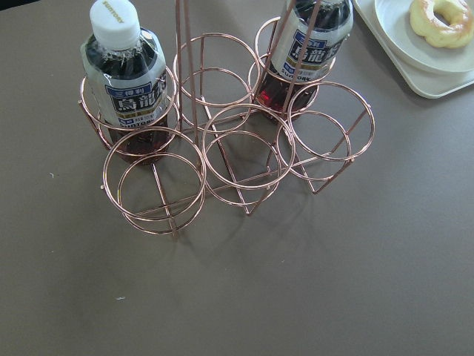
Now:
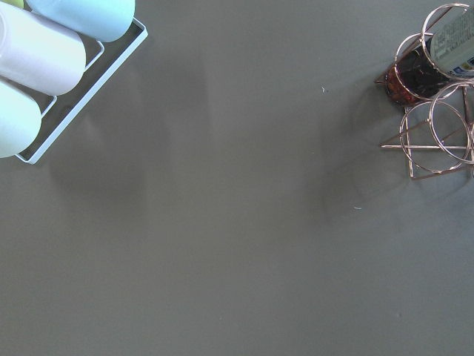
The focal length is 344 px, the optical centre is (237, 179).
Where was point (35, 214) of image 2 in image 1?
out of view
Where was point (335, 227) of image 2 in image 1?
[97, 332]
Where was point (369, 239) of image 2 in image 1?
[143, 331]
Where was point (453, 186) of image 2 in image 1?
[228, 232]
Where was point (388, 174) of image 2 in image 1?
[150, 245]
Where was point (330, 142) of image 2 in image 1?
[72, 230]
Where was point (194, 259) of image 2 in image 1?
out of view
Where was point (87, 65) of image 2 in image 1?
out of view
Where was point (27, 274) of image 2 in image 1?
out of view
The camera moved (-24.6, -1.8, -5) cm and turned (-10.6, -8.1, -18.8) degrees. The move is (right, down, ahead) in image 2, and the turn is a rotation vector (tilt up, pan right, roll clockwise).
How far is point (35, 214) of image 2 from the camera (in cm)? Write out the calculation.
In image 1: out of view, so can't triangulate
Depth ≈ 41.9 cm
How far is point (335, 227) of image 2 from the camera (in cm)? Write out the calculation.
In image 1: (97, 332)
Lens distortion: small
Corrected for the turn = (97, 332) rotated by (10.6, 8.1, 18.8) degrees = (128, 217)
Shift in x = 128 - 335 = -207 px
Pixels from centre = 128 - 237 = -109 px
Depth = (focal length × move right - pixels from centre × move ahead) / shift = (344 × (-24.6) - (-109) × (-5)) / (-207) = (-8462.4 - 545) / (-207) = -9007.4 / (-207) = 43.5 cm
